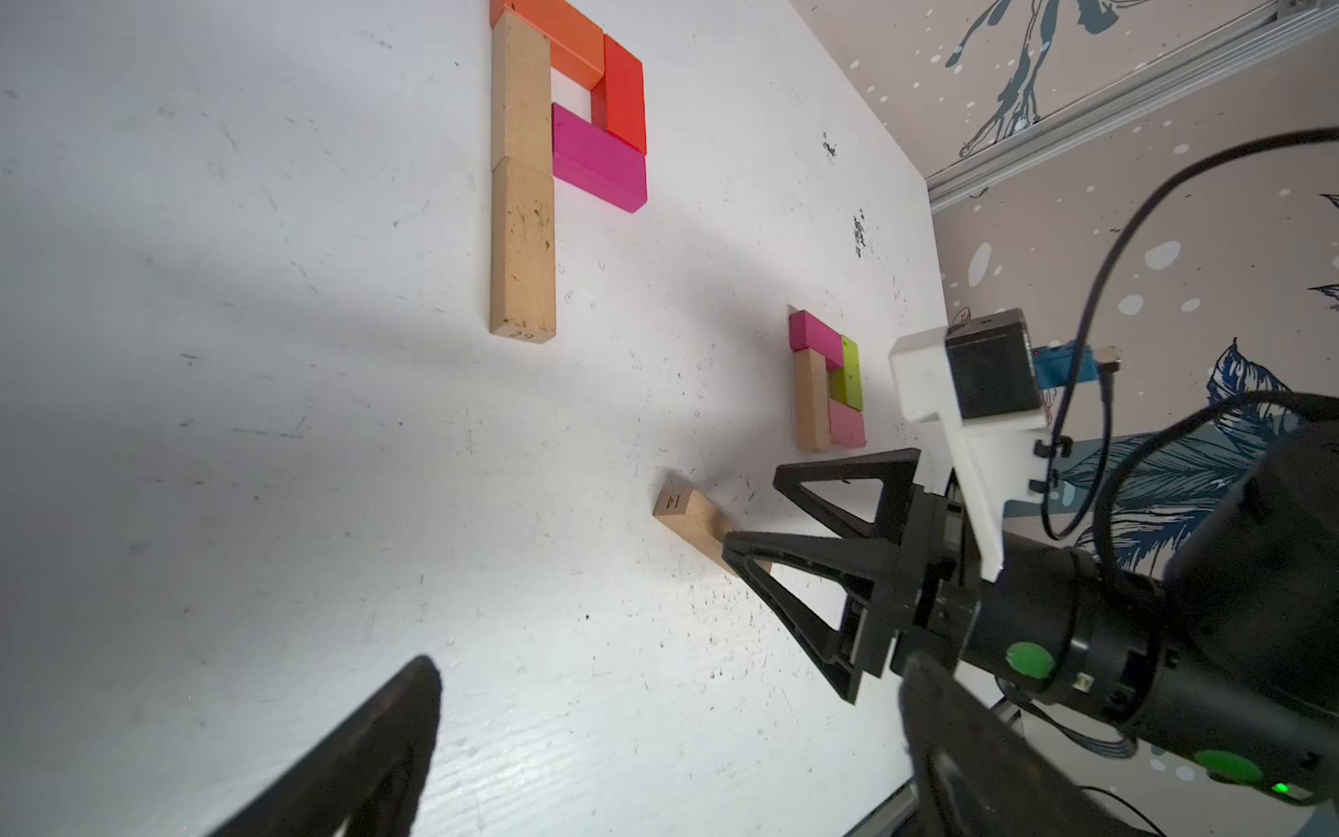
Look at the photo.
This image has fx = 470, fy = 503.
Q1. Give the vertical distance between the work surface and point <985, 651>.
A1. About 128 mm

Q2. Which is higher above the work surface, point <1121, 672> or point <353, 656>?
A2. Point <1121, 672>

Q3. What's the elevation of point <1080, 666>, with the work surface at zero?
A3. About 156 mm

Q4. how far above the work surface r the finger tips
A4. About 115 mm

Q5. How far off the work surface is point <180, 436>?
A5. About 0 mm

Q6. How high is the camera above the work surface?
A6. About 192 mm

